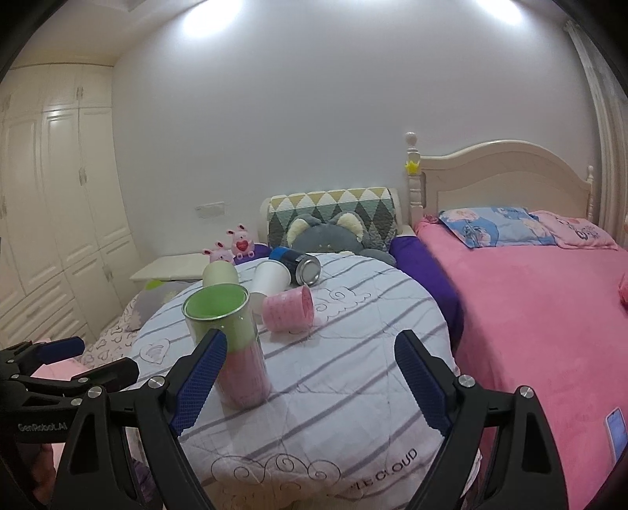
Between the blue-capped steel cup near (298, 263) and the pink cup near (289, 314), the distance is 149 millimeters.
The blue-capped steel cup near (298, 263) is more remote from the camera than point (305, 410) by 239 millimeters.
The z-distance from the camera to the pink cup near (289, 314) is 334 millimeters.
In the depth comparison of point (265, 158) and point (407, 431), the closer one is point (407, 431).
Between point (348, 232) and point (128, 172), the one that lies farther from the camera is point (128, 172).
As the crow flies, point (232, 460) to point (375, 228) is 1099 millimeters.
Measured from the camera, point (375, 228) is 1126 millimeters away.
